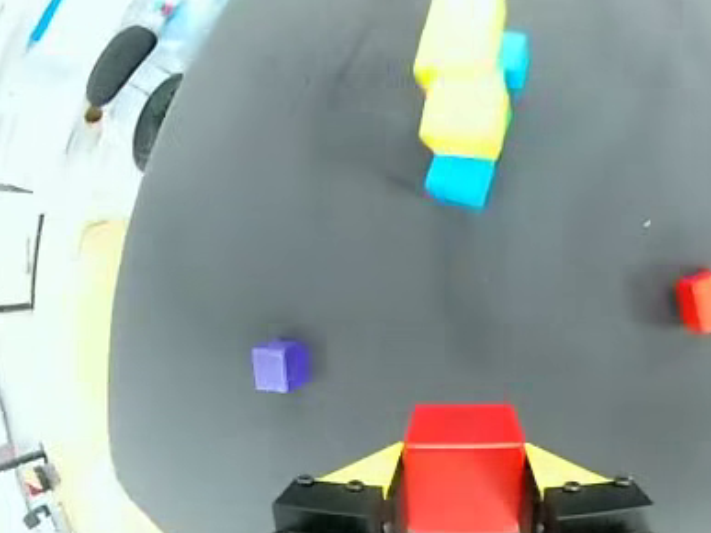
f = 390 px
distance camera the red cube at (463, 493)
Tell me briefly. Somewhere near 90 mm.
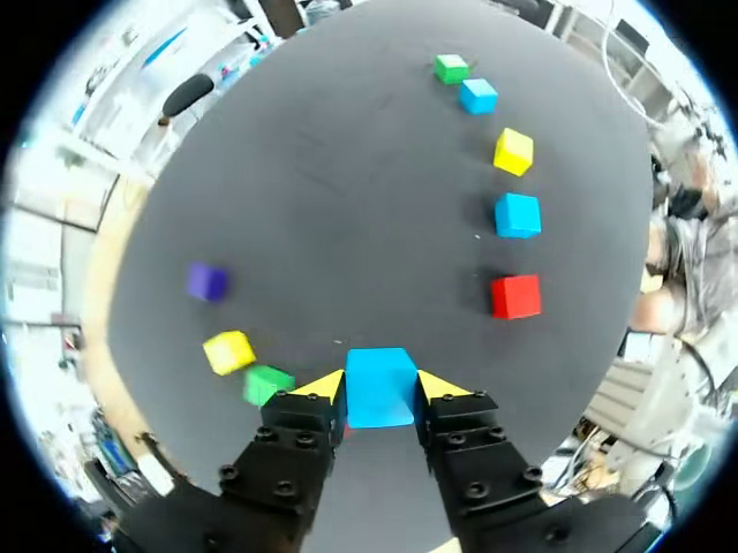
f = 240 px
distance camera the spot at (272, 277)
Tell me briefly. Somewhere near 211 mm.
